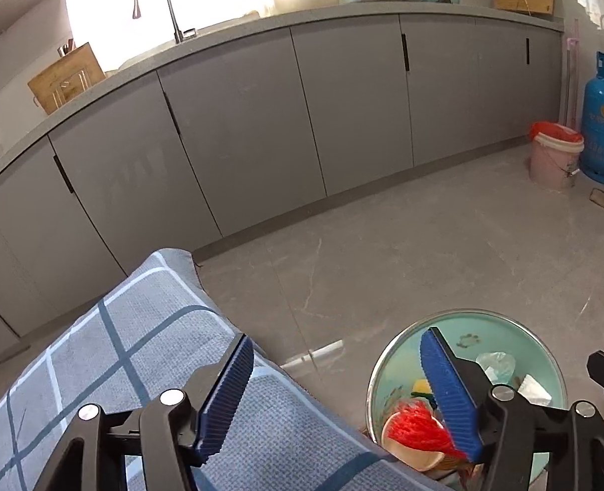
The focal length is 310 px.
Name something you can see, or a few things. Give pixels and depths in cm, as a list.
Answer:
- red netting [417,429]: 25.8 cm
- bin [536,344]: 25.2 cm

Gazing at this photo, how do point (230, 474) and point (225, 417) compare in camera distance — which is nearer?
point (225, 417)

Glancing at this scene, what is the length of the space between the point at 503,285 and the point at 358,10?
987mm

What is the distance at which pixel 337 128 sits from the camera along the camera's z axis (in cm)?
103.5

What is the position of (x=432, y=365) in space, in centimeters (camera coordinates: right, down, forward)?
(4.5, 4.2, 9.5)

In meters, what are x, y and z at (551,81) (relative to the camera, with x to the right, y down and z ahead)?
(1.399, -0.985, 1.143)

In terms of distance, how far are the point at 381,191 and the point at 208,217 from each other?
2.327ft

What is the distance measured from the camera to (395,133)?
3.647ft

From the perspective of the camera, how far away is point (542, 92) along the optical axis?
117.3 cm

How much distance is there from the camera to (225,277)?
1.08 m

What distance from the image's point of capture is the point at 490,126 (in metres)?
1.22

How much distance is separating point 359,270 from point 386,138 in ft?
1.76

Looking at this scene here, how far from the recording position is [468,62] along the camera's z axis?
3.262 ft

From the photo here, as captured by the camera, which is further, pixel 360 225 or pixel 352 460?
pixel 360 225

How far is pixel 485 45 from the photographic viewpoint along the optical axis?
3.139ft

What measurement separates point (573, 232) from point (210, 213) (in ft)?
4.45

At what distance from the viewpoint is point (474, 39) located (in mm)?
931

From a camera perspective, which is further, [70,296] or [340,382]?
[70,296]
